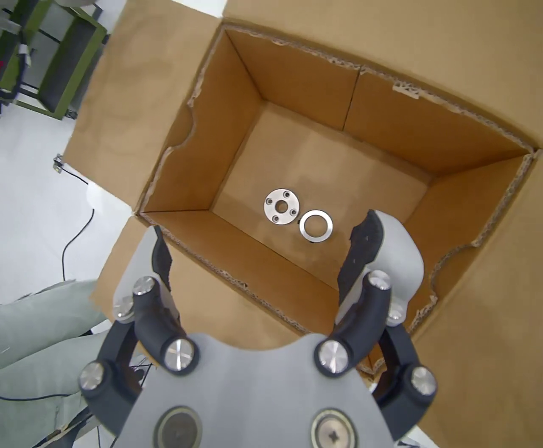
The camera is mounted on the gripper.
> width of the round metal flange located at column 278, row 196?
around 0.06 m
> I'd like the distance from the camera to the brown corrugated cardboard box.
around 0.18 m
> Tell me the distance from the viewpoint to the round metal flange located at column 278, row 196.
around 0.32 m
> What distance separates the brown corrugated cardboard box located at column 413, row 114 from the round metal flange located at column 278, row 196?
around 0.20 m
